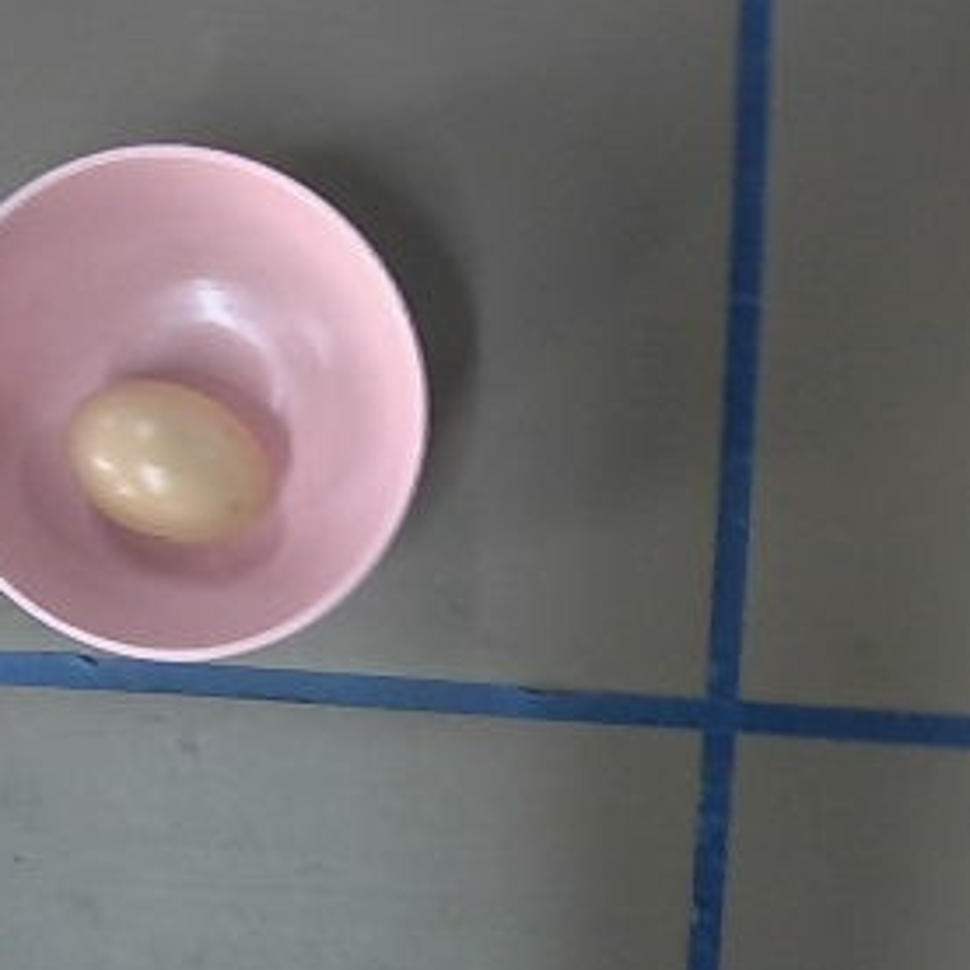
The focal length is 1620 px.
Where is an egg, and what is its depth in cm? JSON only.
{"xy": [166, 453], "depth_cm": 45.1}
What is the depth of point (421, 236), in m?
0.477
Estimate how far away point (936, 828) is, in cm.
48.3
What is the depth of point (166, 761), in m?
0.489
